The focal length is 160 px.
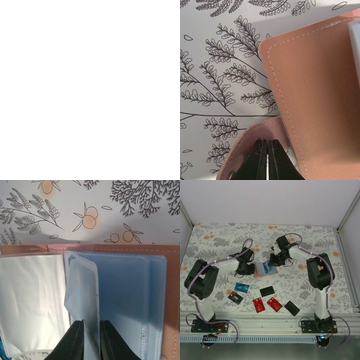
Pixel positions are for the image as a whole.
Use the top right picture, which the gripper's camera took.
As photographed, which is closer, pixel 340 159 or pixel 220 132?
pixel 220 132

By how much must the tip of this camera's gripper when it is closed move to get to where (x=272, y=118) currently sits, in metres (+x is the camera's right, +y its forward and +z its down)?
(0.003, 0.002, -0.017)

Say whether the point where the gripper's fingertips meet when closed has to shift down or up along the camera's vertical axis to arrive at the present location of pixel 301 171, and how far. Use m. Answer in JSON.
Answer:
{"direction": "down", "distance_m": 0.018}

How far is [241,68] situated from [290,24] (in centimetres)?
3.7

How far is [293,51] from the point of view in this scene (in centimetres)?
9.3

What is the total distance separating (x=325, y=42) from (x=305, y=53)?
0.01 metres

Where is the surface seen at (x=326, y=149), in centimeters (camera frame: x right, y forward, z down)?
(3.7, 10.7, 3.9)

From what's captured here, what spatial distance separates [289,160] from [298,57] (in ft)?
0.18

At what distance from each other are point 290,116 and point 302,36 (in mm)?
47

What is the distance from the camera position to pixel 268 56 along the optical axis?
3.48 inches

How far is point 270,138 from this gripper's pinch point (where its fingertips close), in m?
0.006

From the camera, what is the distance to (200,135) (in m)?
0.09

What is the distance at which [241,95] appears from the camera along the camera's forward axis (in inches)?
3.57

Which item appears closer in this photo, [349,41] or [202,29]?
[202,29]

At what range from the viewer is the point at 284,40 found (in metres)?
0.09

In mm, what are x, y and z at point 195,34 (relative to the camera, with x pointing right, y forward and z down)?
(-37, 80, -28)

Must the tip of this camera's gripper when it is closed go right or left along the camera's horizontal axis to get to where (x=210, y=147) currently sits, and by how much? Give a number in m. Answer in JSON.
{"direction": "left", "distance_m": 0.033}

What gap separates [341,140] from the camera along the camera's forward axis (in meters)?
0.11

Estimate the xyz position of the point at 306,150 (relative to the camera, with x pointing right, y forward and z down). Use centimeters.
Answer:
(2.3, 10.3, 3.8)

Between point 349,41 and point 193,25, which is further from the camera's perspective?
point 349,41

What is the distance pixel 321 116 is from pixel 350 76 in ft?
0.10

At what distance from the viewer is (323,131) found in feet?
0.34

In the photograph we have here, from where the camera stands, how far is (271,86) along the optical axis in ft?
0.30

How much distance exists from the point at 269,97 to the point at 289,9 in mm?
50

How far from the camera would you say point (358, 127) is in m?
0.11
